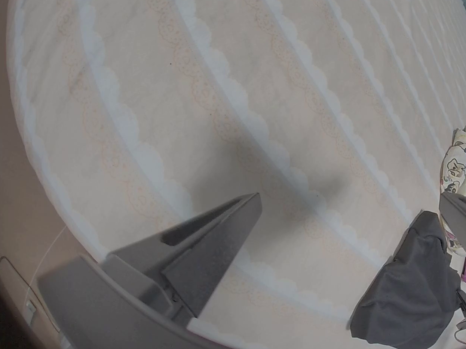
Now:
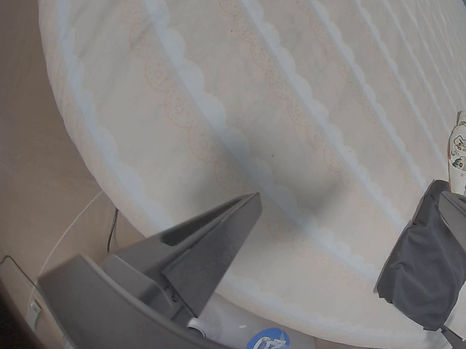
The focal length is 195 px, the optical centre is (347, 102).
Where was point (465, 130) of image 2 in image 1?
[460, 152]
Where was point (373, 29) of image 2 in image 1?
[354, 45]
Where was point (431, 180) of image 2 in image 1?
[418, 211]
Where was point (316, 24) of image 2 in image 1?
[280, 45]
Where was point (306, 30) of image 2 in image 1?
[265, 54]
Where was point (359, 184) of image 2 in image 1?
[327, 231]
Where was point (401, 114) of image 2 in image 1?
[386, 143]
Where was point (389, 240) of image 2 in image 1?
[365, 281]
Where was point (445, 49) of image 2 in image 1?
[443, 60]
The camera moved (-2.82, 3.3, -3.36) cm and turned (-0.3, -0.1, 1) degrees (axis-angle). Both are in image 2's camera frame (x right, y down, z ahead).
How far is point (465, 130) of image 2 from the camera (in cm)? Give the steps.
Match in image 1: (460, 152)
Lens distortion: too large to triangulate
Estimated depth ≈ 38.1 cm
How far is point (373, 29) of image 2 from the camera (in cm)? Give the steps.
Match in image 1: (354, 45)
Lens distortion: small
Without the rotation = (354, 45) rotated by (0.3, 0.1, -1) degrees = (353, 44)
Disparity in x = 353 - 373 = -20 px
Pixels from centre = 353 - 347 = 6 px
Depth = (focal length · move right - pixels from centre · move ahead) / disparity = (195 · (-2.82) - 6 · (-3.36)) / (-20) = (-549.9 - (-20.16)) / (-20) = -529.74 / (-20) = 26.5 cm
